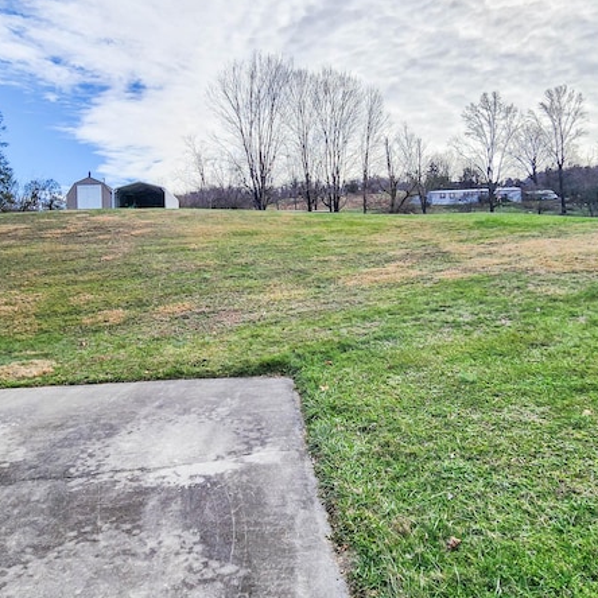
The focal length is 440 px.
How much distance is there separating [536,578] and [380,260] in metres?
7.43

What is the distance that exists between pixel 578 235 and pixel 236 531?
11031 mm

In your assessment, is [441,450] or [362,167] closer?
[441,450]

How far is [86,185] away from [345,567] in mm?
35078

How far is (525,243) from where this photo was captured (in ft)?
31.1

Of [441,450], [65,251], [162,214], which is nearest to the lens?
[441,450]

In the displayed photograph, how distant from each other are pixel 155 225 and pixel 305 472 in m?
14.4

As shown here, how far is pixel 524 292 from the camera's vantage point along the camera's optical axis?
5.31 meters

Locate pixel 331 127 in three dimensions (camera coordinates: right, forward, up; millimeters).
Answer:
(2636, 34205, 13977)

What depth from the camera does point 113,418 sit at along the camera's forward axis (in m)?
2.99

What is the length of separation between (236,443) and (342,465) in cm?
64

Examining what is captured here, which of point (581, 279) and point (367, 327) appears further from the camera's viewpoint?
point (581, 279)

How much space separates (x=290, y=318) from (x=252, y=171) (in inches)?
1205

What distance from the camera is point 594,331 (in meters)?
3.80

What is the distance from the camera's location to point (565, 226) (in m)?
12.2

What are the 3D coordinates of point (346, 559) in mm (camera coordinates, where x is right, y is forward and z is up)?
(173, 1690, -944)

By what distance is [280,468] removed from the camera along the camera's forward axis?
2316mm

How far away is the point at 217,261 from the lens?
30.5ft

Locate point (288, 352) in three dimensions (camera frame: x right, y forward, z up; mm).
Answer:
(-100, 4196, -483)

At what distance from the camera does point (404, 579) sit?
157 cm

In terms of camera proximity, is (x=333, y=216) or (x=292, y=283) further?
(x=333, y=216)

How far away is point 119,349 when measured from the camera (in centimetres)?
474

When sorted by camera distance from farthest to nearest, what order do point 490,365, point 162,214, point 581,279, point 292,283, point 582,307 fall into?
1. point 162,214
2. point 292,283
3. point 581,279
4. point 582,307
5. point 490,365
